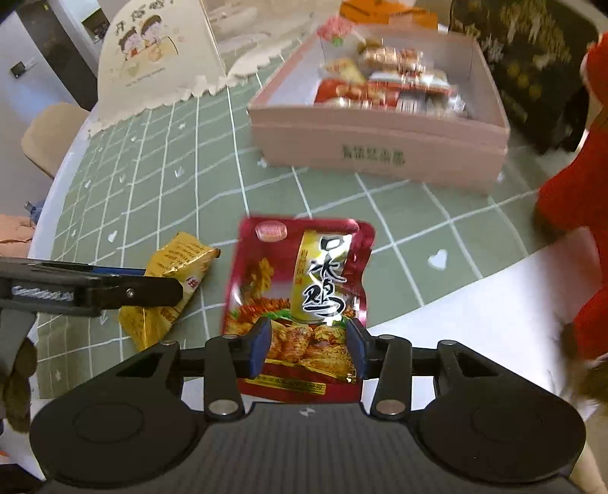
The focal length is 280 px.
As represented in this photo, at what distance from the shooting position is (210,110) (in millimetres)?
332

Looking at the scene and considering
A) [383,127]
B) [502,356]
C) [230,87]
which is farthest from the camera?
[230,87]

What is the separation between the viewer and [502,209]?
0.603 feet

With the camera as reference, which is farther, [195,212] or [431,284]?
[195,212]

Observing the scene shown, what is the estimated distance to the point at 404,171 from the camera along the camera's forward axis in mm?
206

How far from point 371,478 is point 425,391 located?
0.416 ft

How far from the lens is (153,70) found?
370mm

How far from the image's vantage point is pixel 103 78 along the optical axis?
1.283ft

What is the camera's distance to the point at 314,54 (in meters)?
0.278

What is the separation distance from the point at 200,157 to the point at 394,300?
0.811 ft

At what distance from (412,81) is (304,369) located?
0.261m

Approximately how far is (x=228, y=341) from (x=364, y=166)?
178 millimetres

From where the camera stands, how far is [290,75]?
24.3 centimetres

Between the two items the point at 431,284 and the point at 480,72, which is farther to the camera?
the point at 480,72

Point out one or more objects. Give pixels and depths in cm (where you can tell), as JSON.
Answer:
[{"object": "yellow packet", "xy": [178, 258], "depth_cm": 18.1}, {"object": "red snack pouch", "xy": [300, 288]}, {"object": "pink open box", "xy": [380, 140], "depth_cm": 18.7}]

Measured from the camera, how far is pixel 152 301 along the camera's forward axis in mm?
152

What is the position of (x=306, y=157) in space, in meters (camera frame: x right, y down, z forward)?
(-0.002, -0.084, 0.229)

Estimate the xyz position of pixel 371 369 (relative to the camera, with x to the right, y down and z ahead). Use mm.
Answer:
(21, 38, 89)
